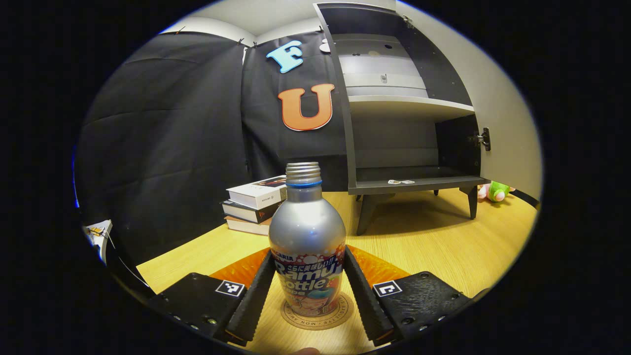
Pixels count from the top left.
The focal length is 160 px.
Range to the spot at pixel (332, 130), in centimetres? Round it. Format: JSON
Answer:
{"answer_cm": 71}
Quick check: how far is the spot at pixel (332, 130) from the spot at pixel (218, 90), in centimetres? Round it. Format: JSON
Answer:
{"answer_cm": 68}
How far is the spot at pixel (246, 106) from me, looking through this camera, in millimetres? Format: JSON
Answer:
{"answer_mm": 782}
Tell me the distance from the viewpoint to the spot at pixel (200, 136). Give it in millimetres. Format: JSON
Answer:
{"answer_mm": 584}
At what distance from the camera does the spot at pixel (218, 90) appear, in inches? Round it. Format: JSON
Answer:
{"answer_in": 24}
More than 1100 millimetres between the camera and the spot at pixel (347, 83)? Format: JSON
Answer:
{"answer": false}
